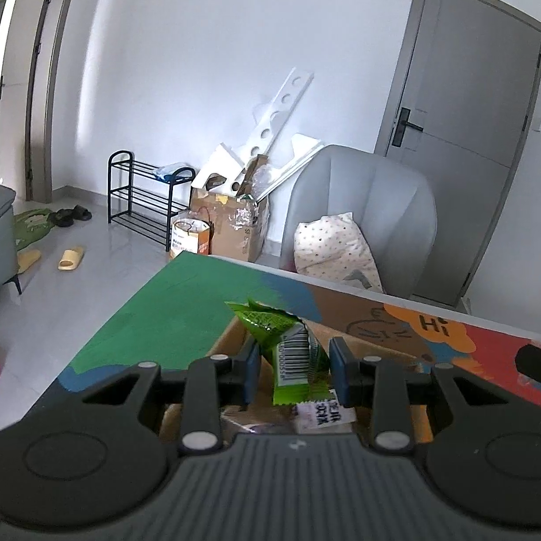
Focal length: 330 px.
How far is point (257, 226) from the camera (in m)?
1.832
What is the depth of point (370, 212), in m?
1.049
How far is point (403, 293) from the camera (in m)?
0.988
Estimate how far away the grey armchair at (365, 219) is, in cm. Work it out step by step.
Real span ≈ 45.7 cm
Edge pixels: (289, 202), (435, 236)
Span in the image = √((435 − 289)² + (236 − 202)²) = 150 px
Depth = focal length × real span ÷ span in the image = 330 × 45.7 ÷ 150 = 100.5 cm
